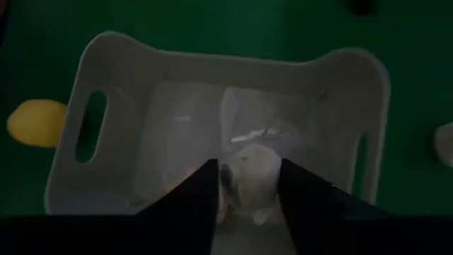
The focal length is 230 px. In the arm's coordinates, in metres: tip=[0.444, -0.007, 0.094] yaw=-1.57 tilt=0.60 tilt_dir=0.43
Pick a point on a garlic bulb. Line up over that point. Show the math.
Garlic bulb: pixel (249, 173)
Where the gripper would land: (250, 167)
Offset right in the image ≈ 0.002 m
Offset up in the image ≈ -0.002 m
Image right, in the arm's axes = (cos(yaw), sin(yaw)) = (cos(-1.57), sin(-1.57)) = (0.001, -1.000)
Image up, in the arm's axes = (-sin(yaw), cos(yaw)) = (1.000, 0.001)
Move = offset right · image right + offset up · image up = 0.002 · (0.001, -1.000) + (-0.002) · (1.000, 0.001) = (-0.002, -0.002) m
New position = tip + move = (0.444, -0.007) + (-0.002, -0.002) = (0.442, -0.009) m
Length of the move = √((-0.002)² + (-0.002)²) = 0.003 m
Lined up already (within 0.02 m)? 0.003 < 0.02, so yes
